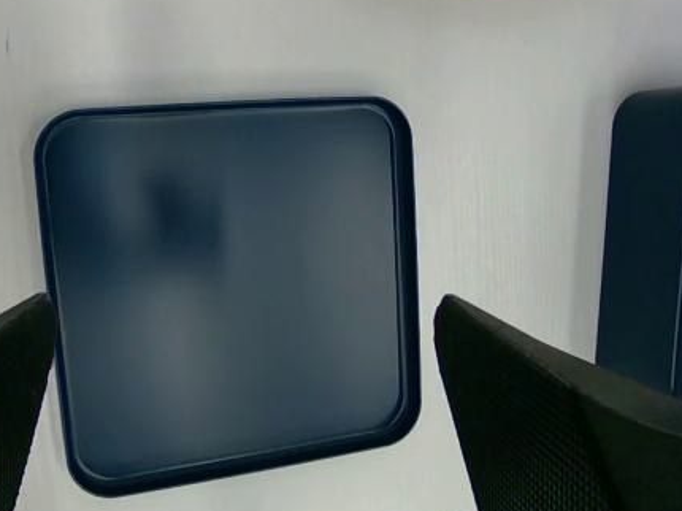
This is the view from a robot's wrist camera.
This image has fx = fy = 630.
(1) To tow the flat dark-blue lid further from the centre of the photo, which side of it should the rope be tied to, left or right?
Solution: left
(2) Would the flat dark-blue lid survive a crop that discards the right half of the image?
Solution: yes
